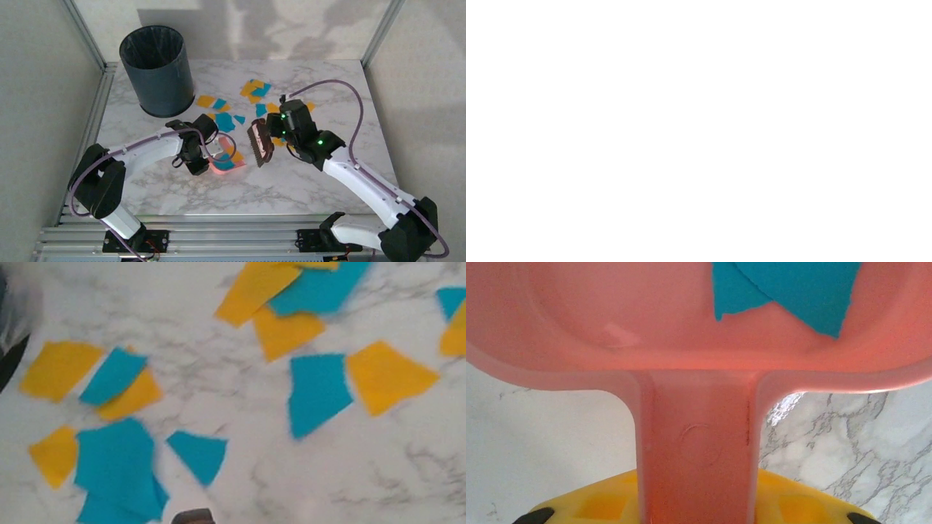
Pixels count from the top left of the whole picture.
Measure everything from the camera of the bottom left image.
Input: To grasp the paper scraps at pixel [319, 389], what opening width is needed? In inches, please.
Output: approximately 1.7 inches
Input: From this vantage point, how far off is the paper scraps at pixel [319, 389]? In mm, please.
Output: approximately 358 millimetres
